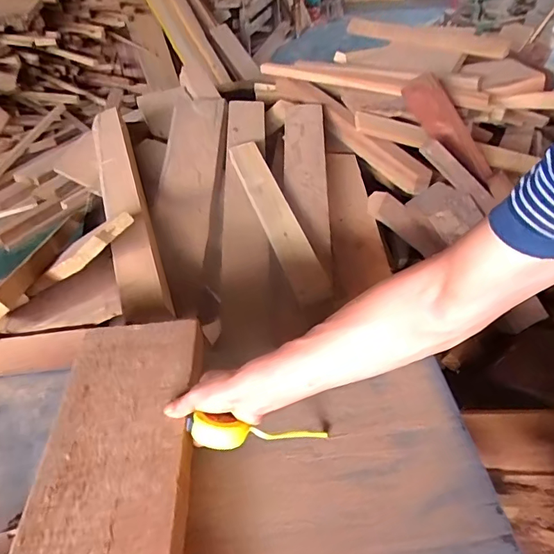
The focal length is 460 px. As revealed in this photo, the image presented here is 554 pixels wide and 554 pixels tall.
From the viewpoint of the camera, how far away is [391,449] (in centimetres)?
60.0

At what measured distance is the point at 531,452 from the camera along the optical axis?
3.976 ft

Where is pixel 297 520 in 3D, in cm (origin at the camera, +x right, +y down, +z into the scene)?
(2.4, 28.5, 53.9)

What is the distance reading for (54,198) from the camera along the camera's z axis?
97.53 inches

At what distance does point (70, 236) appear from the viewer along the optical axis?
65.65 inches

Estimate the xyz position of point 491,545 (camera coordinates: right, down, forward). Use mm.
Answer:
(233, 293, 502)

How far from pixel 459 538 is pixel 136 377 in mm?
445

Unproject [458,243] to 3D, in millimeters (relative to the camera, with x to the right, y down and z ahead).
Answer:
(157, -29, 398)

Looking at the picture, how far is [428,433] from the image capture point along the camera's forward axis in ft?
2.01

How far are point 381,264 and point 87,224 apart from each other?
3.768 ft

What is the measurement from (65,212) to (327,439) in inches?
91.41

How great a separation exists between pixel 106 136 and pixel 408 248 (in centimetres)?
108.6

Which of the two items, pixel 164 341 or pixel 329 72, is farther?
pixel 329 72

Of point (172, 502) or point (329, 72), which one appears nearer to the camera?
point (172, 502)

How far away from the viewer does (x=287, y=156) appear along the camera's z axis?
138.5 cm

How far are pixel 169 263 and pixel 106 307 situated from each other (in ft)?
0.77

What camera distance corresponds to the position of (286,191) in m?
1.29

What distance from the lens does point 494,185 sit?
1372mm

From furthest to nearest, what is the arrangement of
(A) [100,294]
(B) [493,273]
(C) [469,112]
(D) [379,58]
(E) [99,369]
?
(D) [379,58], (C) [469,112], (A) [100,294], (E) [99,369], (B) [493,273]

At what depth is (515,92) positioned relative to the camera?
4.932 feet

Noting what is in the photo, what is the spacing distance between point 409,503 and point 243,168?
96.7 centimetres

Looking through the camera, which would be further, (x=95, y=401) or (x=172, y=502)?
(x=95, y=401)

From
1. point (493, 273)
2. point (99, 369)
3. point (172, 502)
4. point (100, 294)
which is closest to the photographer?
point (493, 273)
